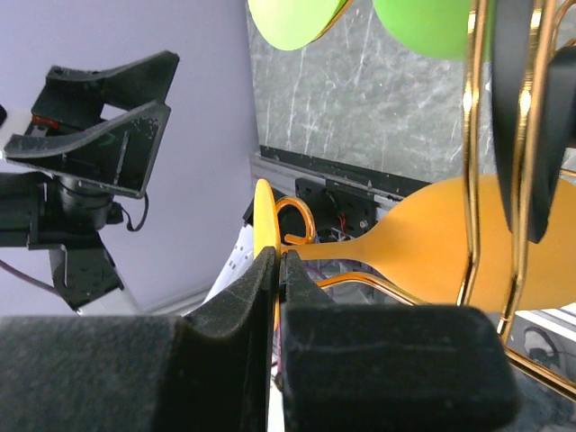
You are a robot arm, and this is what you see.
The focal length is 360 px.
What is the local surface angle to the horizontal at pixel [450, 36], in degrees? 64°.
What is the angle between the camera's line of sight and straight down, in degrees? 60°.
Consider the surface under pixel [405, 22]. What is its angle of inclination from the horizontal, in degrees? 49°.
